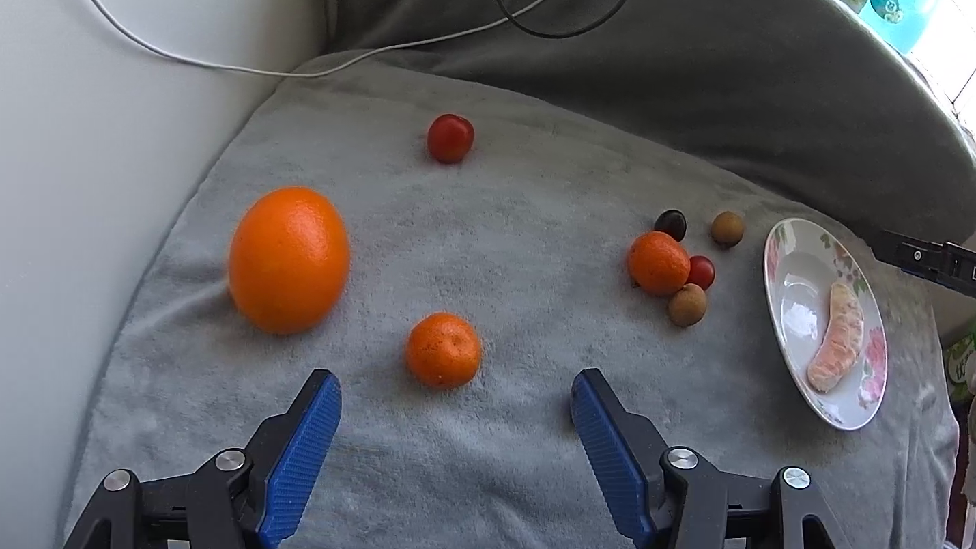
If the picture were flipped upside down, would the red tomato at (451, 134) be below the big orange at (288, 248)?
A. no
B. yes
B. yes
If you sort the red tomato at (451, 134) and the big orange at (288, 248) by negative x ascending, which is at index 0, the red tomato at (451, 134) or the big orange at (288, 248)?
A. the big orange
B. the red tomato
B. the red tomato
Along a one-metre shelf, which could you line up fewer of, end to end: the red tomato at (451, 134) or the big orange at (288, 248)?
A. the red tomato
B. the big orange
B. the big orange
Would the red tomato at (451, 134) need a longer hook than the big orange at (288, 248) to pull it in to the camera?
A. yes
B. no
A. yes
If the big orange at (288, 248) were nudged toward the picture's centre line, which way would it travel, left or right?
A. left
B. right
B. right
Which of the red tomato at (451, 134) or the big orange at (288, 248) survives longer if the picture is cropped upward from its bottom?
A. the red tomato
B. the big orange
A. the red tomato
